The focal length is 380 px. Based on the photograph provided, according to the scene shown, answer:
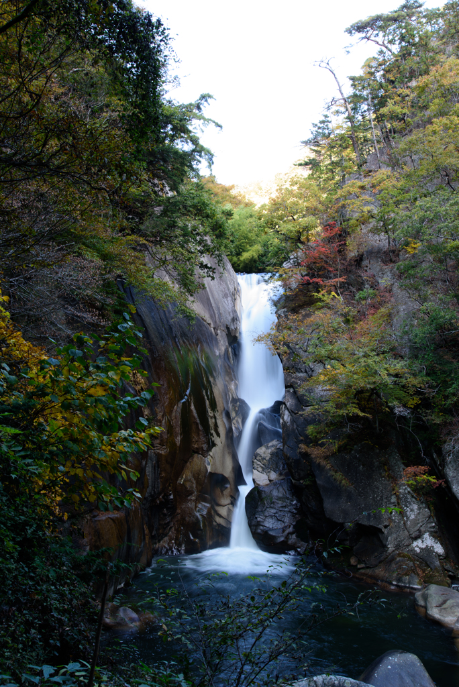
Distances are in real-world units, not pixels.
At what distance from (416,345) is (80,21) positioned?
10122 mm

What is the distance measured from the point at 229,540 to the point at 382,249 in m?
13.5

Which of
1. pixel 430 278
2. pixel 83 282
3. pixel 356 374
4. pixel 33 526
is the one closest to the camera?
pixel 33 526

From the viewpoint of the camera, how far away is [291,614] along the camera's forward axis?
305 inches

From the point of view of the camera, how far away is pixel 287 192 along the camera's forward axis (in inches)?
739

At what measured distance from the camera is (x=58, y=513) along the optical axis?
512cm

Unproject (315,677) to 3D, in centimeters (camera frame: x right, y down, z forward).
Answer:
(96, 375, 429)

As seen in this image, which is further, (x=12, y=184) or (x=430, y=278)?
(x=430, y=278)

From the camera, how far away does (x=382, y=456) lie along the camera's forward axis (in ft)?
35.3

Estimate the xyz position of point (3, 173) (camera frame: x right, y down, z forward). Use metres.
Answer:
(-2.32, -1.74, 3.91)

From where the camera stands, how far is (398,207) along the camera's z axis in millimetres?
14578

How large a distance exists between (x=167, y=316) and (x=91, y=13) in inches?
358

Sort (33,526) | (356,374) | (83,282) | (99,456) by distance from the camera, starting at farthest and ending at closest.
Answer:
1. (356,374)
2. (83,282)
3. (33,526)
4. (99,456)

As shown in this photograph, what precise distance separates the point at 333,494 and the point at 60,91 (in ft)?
37.7

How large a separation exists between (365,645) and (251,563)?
14.1 feet

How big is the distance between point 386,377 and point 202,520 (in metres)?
7.02

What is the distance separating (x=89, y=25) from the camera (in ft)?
15.6

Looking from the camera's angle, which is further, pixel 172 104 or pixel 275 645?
pixel 172 104

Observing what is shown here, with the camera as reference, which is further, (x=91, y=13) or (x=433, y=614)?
(x=433, y=614)

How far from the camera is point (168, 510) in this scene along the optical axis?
10.9 m

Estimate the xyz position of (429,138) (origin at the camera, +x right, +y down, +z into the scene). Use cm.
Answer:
(653, -670, 1250)

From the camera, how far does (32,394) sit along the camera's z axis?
7.84 ft

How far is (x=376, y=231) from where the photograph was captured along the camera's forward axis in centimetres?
1622
